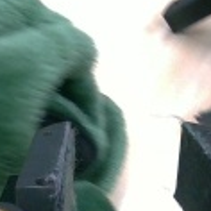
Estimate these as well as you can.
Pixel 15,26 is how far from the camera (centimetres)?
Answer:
Around 15.3 centimetres.
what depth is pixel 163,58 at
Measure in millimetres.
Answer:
Around 279 millimetres.
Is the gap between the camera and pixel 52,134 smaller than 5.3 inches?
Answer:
Yes.
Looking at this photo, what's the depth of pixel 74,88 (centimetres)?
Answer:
Around 17.4 centimetres.
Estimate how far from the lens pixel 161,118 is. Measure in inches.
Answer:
Around 9.6 inches.
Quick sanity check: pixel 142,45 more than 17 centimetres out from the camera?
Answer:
Yes.
